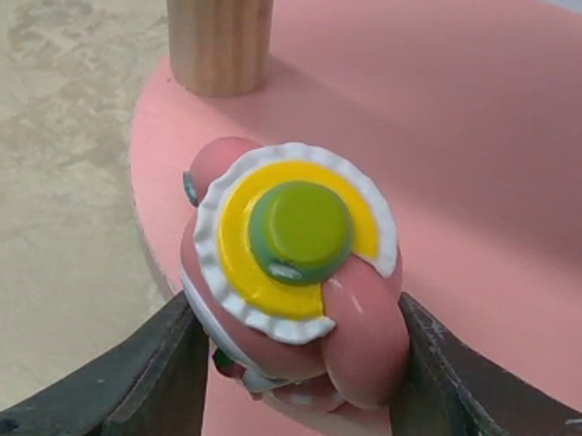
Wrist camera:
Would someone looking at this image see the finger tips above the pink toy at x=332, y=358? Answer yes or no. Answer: Yes
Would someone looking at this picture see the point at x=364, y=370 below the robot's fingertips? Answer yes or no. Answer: Yes
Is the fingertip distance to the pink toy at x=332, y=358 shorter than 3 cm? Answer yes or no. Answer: No
